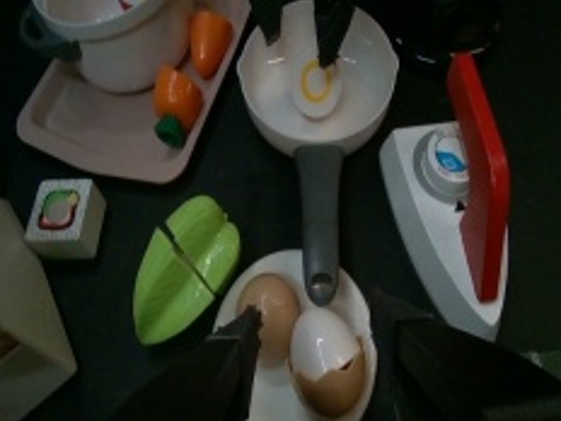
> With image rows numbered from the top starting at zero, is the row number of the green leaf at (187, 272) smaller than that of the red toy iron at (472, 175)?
no
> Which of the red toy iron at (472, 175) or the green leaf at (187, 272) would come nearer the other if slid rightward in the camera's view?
the green leaf
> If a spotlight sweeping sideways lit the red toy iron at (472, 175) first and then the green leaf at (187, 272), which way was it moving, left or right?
left
